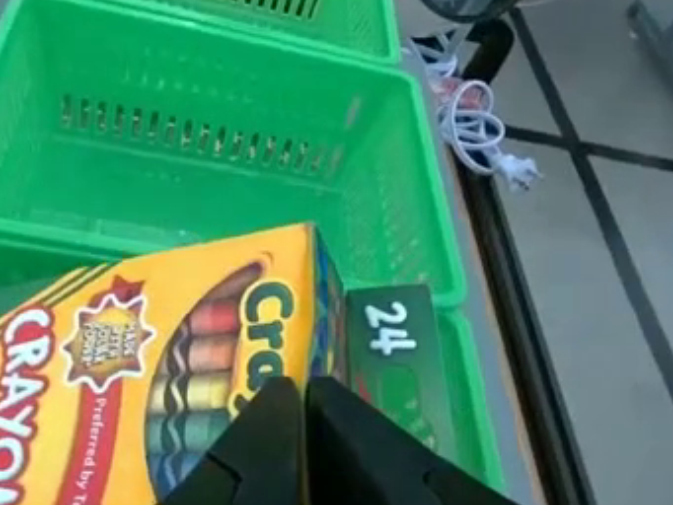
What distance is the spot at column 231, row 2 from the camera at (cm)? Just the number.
33.4
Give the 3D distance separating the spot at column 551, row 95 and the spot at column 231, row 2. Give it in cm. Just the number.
246.1
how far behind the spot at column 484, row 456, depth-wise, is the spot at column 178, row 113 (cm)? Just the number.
9.6
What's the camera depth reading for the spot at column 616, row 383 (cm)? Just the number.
171.7
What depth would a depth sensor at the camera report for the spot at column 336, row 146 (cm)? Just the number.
29.3
